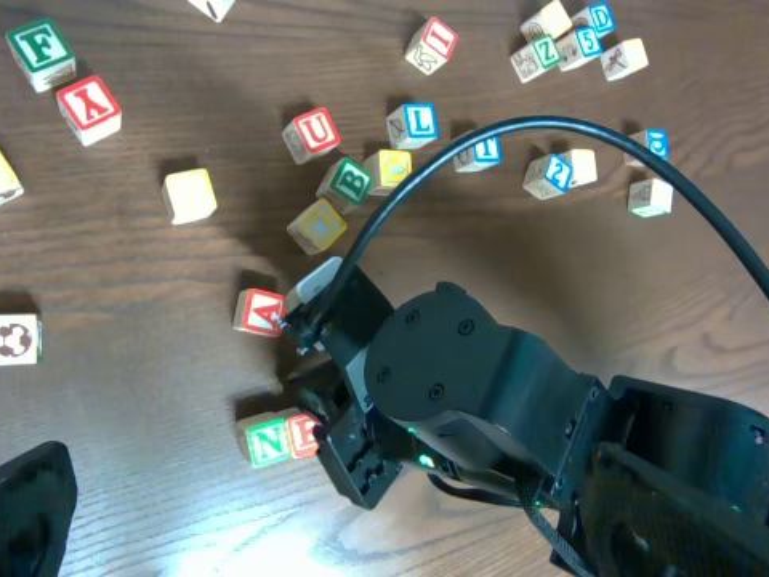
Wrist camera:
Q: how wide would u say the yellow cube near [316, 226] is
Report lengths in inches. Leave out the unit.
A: 1.5
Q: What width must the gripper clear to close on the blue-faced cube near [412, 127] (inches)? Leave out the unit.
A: 1.7
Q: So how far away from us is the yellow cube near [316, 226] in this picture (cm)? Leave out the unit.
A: 39.7
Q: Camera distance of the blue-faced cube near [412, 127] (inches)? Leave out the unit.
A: 17.2
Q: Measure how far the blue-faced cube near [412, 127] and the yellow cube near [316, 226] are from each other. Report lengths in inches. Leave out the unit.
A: 4.9
